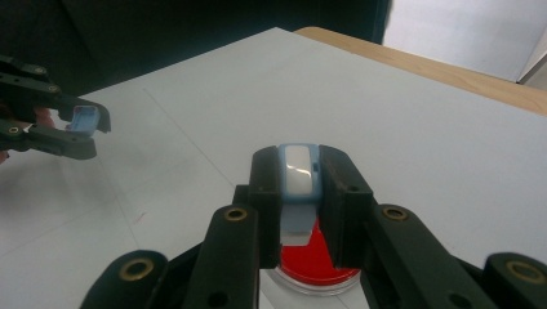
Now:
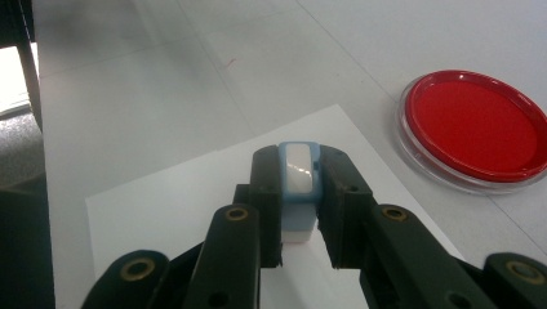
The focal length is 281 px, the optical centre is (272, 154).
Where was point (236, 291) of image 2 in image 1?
on the gripper
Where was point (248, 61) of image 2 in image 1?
[154, 213]
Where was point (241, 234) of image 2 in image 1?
on the gripper
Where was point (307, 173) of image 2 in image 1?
moved
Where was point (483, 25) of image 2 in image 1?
[338, 138]
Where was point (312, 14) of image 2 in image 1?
[208, 158]
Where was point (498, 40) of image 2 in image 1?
[349, 149]
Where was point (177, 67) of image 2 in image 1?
[96, 232]
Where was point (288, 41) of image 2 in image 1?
[187, 187]
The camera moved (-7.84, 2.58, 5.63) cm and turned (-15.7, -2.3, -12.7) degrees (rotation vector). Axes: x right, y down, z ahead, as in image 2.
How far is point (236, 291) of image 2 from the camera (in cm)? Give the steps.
Same point in image 1: it moves with the camera, so can't triangulate
Depth by eye ~ 4.7 cm
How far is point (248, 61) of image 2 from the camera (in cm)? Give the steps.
Same point in image 1: (154, 213)
Lens distortion: small
With the camera's turn undone = (154, 213) rotated by (15.7, 2.3, 12.7) degrees = (166, 110)
Shift in x = 166 - 248 = -82 px
Pixels from centre = 166 - 272 = -106 px
Depth = (focal length * move right - pixels from centre * move ahead) / shift = (281 * (-7.84) - (-106) * 5.63) / (-82) = (-2203.04 - (-596.78)) / (-82) = -1606.26 / (-82) = 19.6 cm
